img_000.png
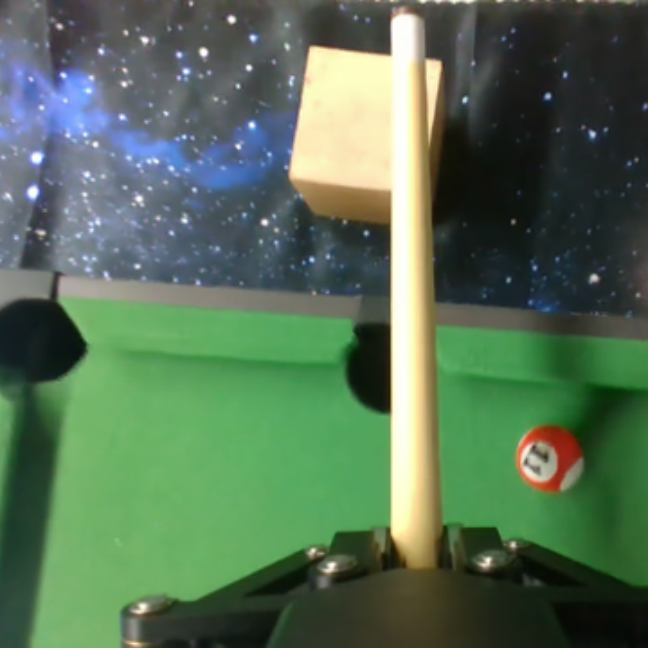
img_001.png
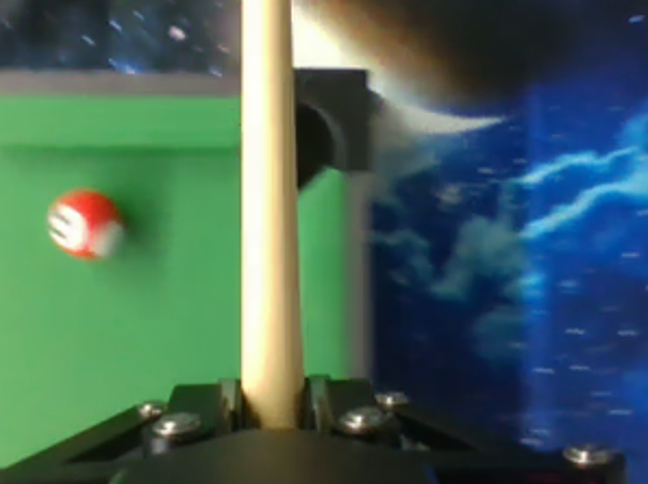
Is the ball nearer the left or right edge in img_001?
Left
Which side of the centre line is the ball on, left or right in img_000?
Right
